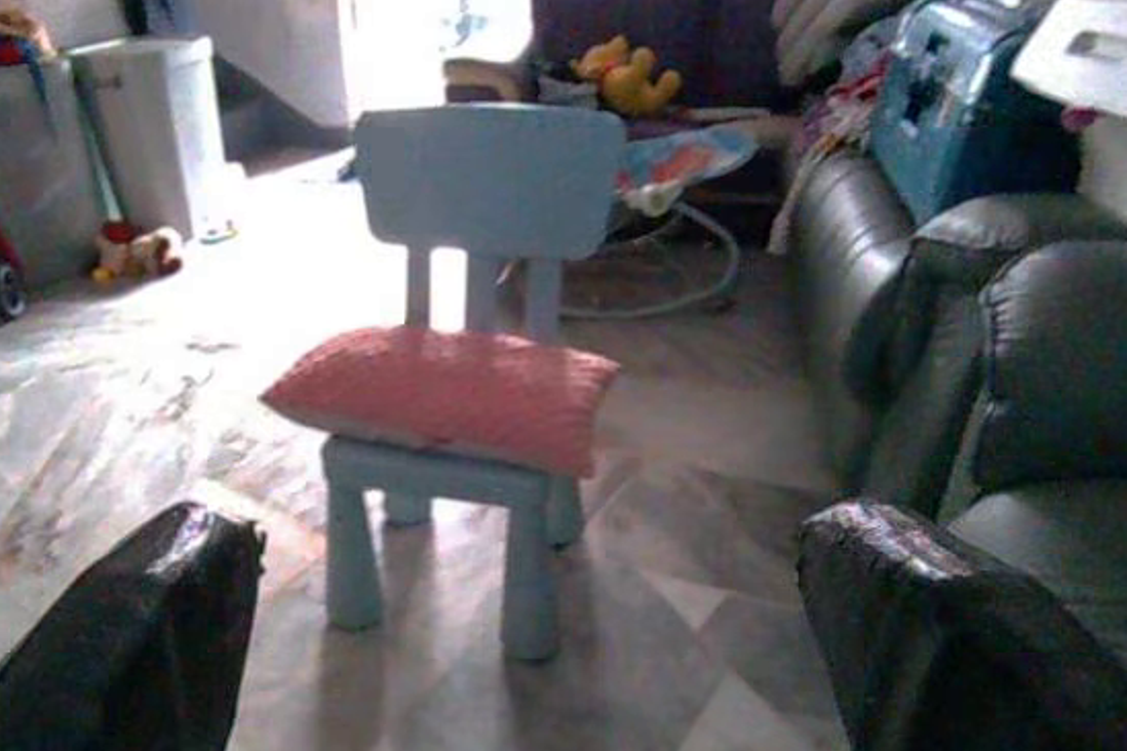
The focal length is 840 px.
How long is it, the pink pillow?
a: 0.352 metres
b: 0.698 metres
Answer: a
